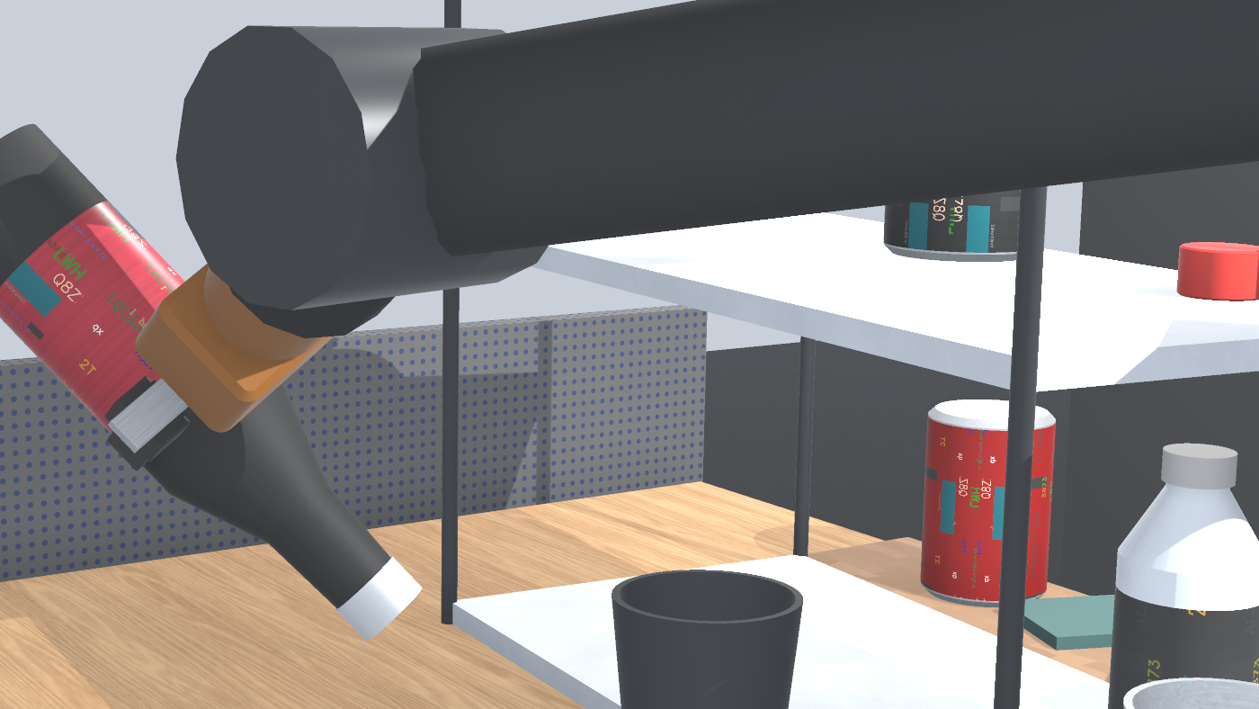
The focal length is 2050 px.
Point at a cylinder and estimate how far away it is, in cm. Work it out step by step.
Position in the image: (1218, 271)
Opposite edges: (1217, 299), (1220, 243)
Size in the image = √((1220 − 1217)² + (299 − 243)²) = 56 px
True size ≈ 2.4 cm
Distance = focal length × true size ÷ size in the image = 2050 × 2.4 ÷ 56 = 87.9 cm
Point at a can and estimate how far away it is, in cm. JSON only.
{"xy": [978, 501], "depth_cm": 117.4}
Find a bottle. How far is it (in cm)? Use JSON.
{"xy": [87, 339], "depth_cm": 75.8}
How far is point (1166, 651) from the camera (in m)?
0.84
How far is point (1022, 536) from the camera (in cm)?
70.5
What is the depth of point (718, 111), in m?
0.52
